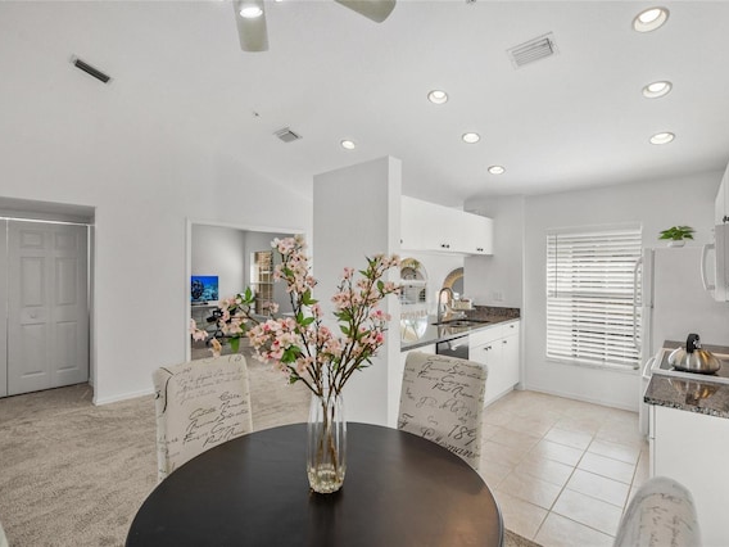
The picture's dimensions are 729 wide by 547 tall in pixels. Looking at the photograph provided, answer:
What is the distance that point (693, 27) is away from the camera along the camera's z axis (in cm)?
202

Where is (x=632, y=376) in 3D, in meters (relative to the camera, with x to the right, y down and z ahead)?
(2.80, 1.08, 4.00)

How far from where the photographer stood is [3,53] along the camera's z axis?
10.9 feet

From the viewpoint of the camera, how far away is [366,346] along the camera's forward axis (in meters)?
1.10

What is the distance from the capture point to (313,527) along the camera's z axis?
1.00 meters

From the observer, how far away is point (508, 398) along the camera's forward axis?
4.40 meters

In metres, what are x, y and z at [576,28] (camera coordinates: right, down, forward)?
(1.20, -1.38, 2.16)

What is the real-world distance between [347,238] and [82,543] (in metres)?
2.48

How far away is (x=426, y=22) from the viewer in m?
2.31

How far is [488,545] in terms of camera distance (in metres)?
0.93

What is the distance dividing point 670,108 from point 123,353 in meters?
5.41

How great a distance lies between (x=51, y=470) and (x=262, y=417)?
159 centimetres

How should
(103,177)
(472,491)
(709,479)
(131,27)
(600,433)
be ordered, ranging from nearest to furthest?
(472,491), (709,479), (131,27), (600,433), (103,177)

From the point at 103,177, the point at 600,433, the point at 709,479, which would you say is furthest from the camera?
the point at 103,177

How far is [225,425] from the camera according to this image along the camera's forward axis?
5.75 ft

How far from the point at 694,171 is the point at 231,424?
14.6 ft

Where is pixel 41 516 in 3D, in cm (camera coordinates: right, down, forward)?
(-187, 141, 222)

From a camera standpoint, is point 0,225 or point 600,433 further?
point 0,225

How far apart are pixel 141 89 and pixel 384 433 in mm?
3987

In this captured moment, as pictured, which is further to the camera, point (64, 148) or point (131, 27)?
point (64, 148)

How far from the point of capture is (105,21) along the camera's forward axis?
2.86m

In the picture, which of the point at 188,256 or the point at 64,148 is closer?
the point at 64,148

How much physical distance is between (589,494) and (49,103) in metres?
5.58
